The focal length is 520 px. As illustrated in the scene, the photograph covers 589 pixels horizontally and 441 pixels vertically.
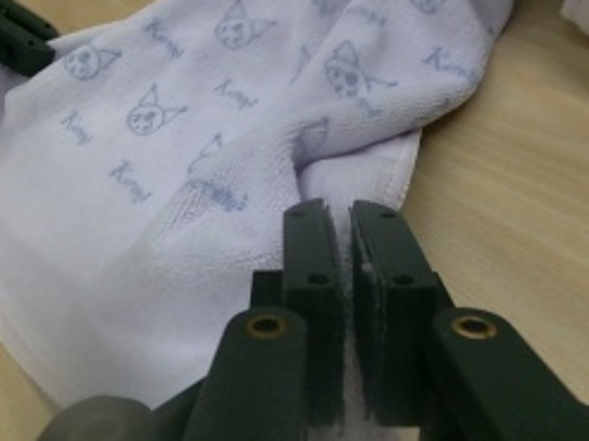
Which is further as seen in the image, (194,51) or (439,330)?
(194,51)

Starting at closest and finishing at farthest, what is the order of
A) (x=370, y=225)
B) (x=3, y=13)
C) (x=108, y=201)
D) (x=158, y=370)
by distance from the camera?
(x=370, y=225)
(x=158, y=370)
(x=108, y=201)
(x=3, y=13)

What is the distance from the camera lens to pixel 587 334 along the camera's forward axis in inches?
5.68

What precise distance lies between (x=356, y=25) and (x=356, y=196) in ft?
0.230

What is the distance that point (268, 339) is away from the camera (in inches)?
2.69

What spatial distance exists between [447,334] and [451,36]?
163 millimetres

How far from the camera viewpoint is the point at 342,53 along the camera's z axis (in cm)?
19.1

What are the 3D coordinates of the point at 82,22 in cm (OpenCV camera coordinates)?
(-13.0, -12.1, 31.3)

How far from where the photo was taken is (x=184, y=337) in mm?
157

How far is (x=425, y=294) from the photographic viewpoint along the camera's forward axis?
0.079 m

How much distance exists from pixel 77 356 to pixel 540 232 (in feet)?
0.517

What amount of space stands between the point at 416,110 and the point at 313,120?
0.039 m

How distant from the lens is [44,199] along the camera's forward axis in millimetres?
224

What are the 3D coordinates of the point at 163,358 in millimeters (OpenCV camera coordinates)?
(-40, 42, 159)

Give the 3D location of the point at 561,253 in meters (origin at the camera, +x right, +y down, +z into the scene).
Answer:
(0.082, 0.010, 0.159)

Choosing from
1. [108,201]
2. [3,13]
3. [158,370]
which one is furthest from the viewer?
[3,13]

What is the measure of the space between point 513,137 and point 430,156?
31mm

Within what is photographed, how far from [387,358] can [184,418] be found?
3.3 centimetres

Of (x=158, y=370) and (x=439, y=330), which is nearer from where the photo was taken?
(x=439, y=330)

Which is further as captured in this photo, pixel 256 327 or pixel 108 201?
pixel 108 201

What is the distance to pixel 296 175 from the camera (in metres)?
0.179

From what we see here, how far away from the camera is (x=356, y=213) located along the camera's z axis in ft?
0.388

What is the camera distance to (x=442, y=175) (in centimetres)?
18.6
